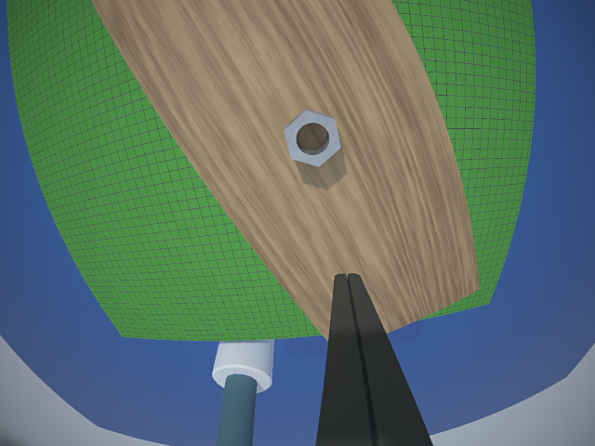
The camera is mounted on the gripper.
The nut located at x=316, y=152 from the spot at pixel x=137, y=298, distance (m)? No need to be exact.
0.28 metres.
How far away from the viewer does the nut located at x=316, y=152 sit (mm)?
209 millimetres.
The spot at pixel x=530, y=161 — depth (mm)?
1075 millimetres.
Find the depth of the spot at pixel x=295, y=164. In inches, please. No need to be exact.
9 inches.
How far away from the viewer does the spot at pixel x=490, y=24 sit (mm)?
160 millimetres.
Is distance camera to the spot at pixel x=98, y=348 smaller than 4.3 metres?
Yes.
